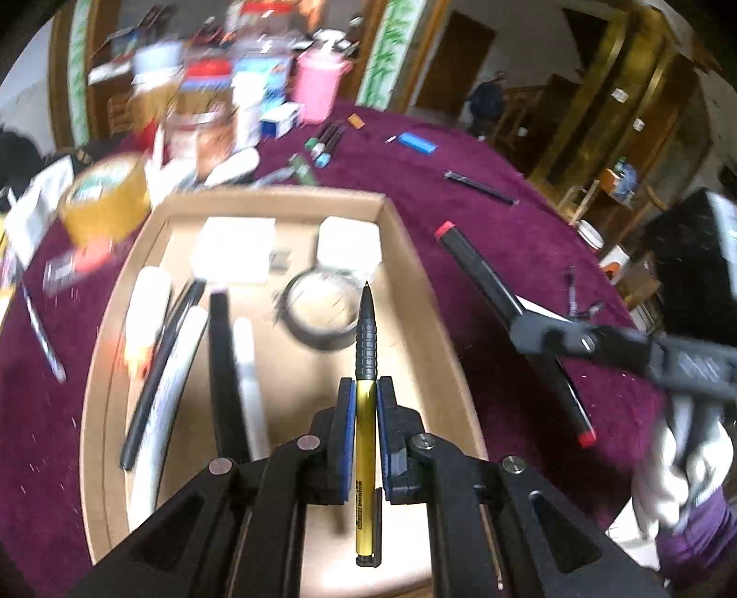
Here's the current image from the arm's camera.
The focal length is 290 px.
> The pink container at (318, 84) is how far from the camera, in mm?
387
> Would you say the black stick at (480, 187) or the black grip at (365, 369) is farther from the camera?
black stick
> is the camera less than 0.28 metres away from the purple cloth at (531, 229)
No.
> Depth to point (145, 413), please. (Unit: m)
0.115
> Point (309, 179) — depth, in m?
0.301
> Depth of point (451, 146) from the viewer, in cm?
57.2
